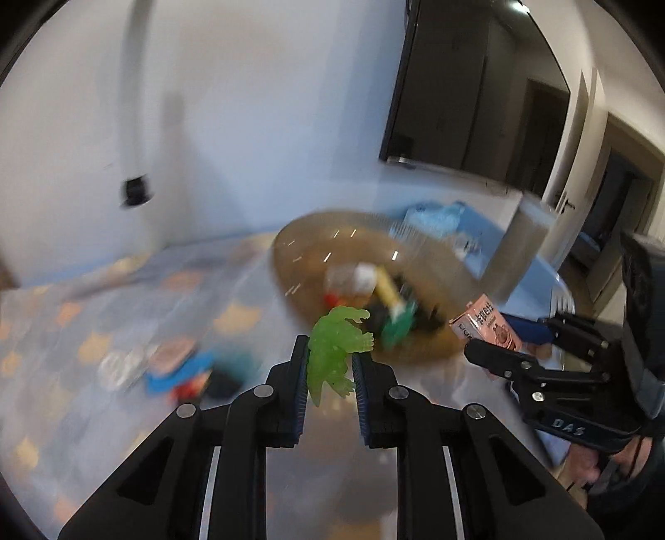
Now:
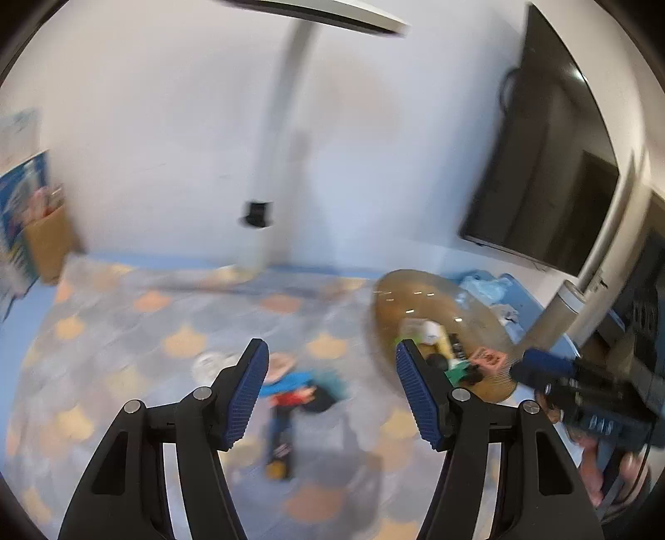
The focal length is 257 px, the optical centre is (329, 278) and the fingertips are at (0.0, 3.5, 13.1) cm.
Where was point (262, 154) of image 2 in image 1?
[122, 129]
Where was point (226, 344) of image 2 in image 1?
[127, 340]
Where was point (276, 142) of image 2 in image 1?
[136, 113]
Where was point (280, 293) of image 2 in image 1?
[181, 270]
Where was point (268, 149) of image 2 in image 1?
[126, 122]
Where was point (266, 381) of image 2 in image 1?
[165, 373]
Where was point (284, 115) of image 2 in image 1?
[140, 83]
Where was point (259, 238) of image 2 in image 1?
[140, 216]
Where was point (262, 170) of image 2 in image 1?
[126, 146]
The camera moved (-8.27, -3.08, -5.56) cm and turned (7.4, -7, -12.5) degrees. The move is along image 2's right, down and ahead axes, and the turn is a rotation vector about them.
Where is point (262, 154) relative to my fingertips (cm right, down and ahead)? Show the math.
Match in image 1: (122, 129)
Lens distortion: too large to triangulate
Depth ≈ 27.4 cm
Right of the camera ≈ -8.0 cm
Down from the camera ≈ -14.9 cm
Offset = (right, down, depth) - fingertips = (-8.0, -14.9, 27.4) - (0.0, 3.5, 13.1) = (-8.0, -18.4, 14.3) cm
Would the fingertips close on that exact spot? no
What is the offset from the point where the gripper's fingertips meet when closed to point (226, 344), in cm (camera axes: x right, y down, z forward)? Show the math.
Match in image 1: (127, 340)
Lens distortion: too large to triangulate
Depth ≈ 28.4 cm
Right of the camera ≈ -12.3 cm
Down from the camera ≈ 7.9 cm
Offset = (right, down, depth) - fingertips = (-12.3, 7.9, 28.4) - (0.0, 3.5, 13.1) = (-12.3, 4.4, 15.3) cm
Would the fingertips close on that exact spot? no
